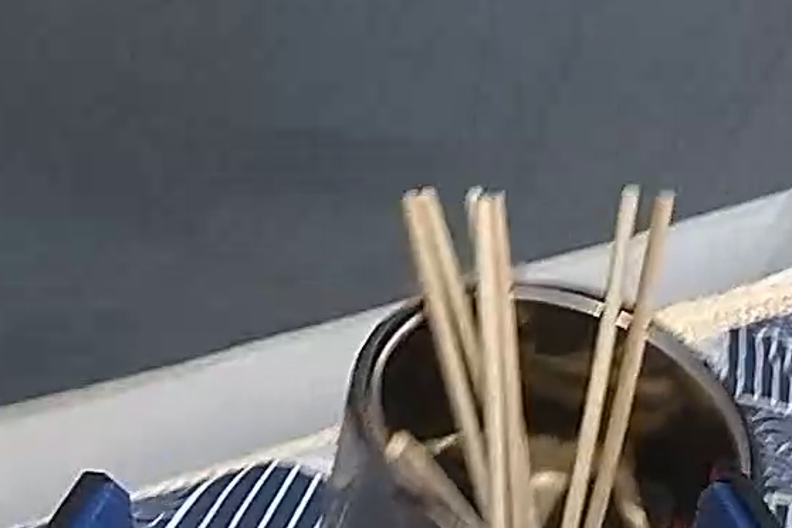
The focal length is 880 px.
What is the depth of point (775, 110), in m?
0.580
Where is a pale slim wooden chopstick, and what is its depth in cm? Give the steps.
Pixel: (439, 284)
Edges: (419, 195), (487, 506)
Apparent span = √((487 - 419)² + (506 - 195)²) = 318 px
True span ≈ 8.5 cm
Depth = focal length × true span / apparent span = 880 × 8.5 / 318 = 23.5 cm
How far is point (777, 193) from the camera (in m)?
0.662
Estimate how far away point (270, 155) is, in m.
0.361
